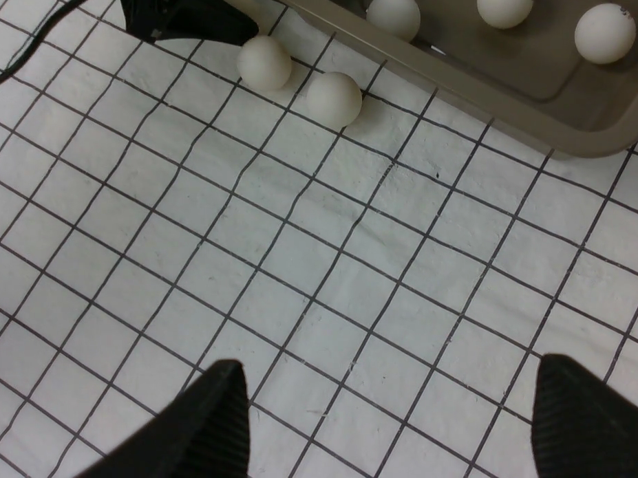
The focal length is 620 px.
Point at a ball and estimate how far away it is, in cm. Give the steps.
Pixel: (606, 25)
Edge pixels: (585, 13), (625, 54)
Apparent size = sqrt((625 - 585)^2 + (54 - 13)^2) = 57 px
Real size ≈ 4.0 cm
Distance = focal length * real size / apparent size = 620 * 4.0 / 57 = 43.5 cm
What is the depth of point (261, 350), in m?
0.427
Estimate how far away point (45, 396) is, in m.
0.438
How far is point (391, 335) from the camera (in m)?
0.417
